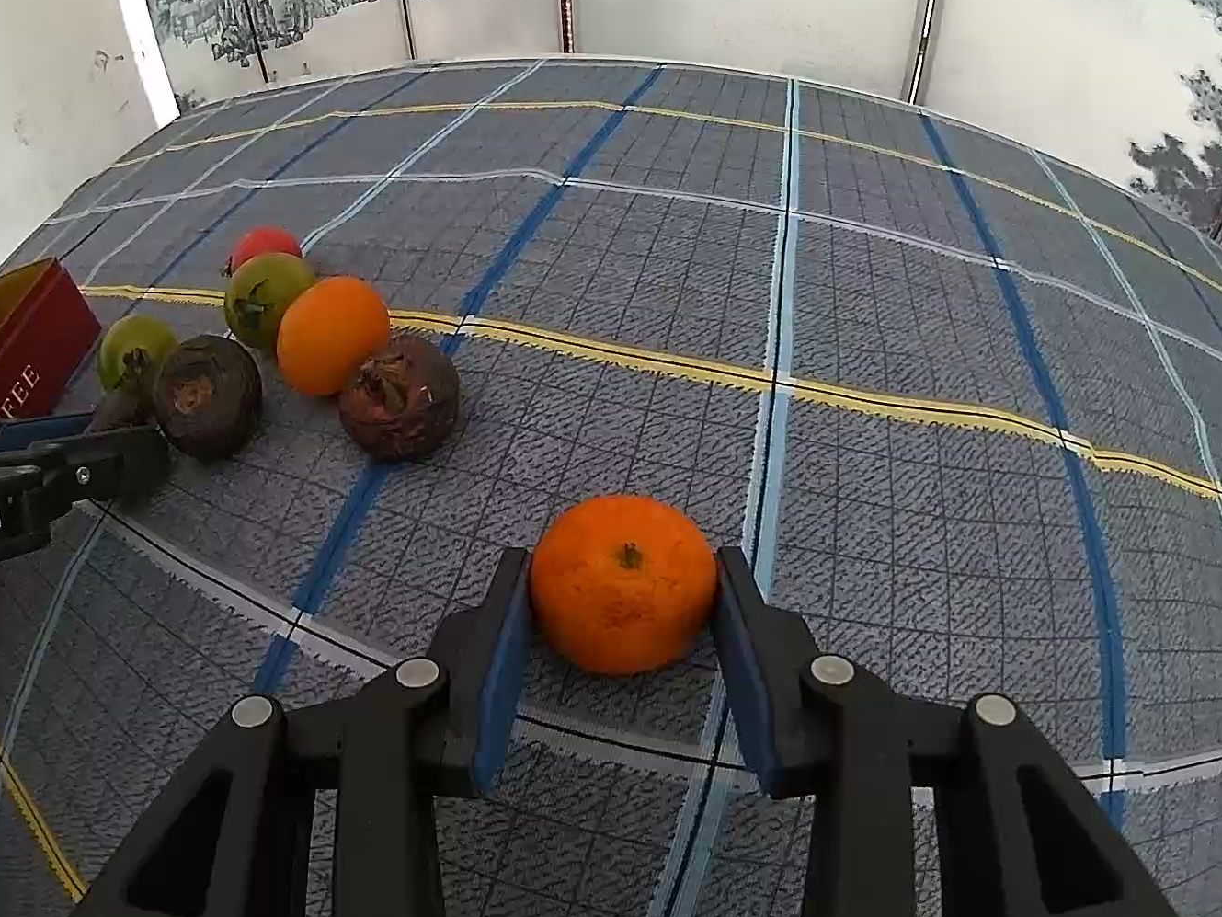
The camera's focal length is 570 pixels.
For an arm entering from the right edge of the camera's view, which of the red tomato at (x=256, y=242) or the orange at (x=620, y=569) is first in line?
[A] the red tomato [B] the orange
[B] the orange
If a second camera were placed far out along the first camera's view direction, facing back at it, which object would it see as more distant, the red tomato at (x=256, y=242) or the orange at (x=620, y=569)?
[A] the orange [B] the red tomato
[A] the orange
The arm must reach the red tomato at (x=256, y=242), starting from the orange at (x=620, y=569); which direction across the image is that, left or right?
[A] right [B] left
[B] left
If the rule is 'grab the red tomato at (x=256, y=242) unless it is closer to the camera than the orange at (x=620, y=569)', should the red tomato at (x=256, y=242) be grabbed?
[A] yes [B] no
[A] yes
